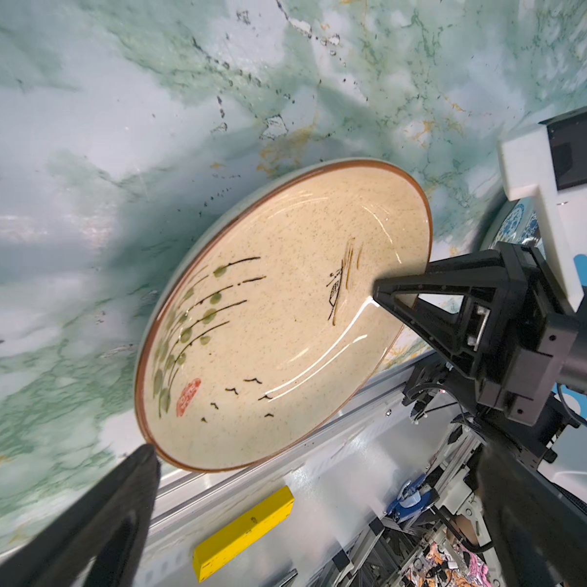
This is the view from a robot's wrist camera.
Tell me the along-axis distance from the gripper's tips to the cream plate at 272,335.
10.0 cm

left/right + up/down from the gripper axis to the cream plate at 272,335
left 2.4 cm, down 3.2 cm

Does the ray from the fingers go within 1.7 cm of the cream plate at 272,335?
no

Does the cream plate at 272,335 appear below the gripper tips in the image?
no

